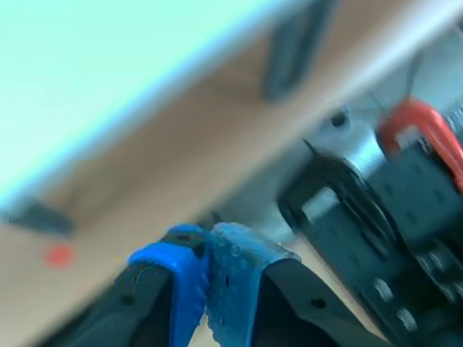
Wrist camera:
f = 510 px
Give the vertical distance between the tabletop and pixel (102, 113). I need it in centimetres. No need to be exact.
approximately 17cm
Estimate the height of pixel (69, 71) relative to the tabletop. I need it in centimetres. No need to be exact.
approximately 17cm
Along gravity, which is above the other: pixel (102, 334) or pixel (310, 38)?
pixel (102, 334)
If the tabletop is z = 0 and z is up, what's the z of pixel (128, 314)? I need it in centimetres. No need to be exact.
approximately 33cm
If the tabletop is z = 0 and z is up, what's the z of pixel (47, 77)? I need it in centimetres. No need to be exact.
approximately 17cm
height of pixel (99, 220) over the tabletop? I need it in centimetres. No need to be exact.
approximately 0cm
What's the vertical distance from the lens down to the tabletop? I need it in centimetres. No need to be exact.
approximately 42cm
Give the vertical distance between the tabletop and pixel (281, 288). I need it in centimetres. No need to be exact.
approximately 32cm
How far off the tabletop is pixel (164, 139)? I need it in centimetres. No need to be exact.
approximately 0cm
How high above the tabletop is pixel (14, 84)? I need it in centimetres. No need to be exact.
approximately 18cm
